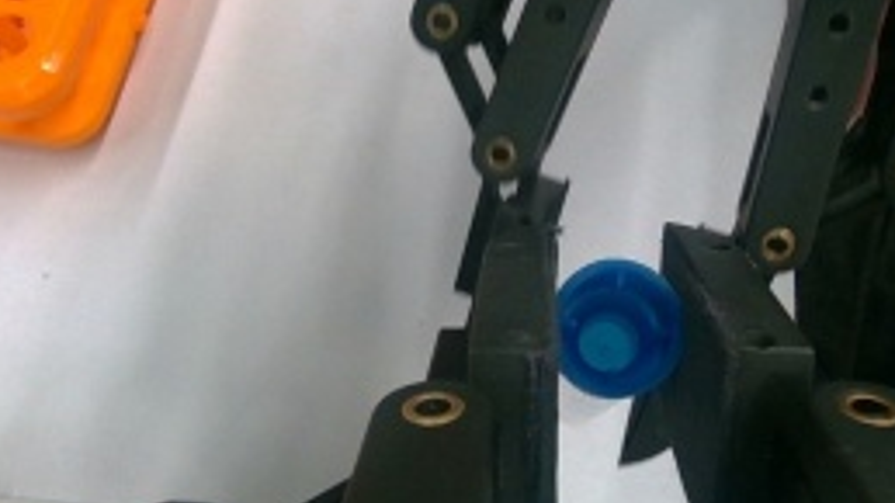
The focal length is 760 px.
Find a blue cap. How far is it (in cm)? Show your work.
Position in the image: (615, 300)
Edges: (620, 261), (620, 397)
Size in the image = 397 - 261 = 136 px
True size ≈ 1.6 cm
Distance from the camera = focal length × true size / size in the image = 760 × 1.6 / 136 = 8.9 cm
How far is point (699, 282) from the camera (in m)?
0.09
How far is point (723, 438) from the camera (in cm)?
7.7
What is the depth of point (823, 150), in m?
0.12
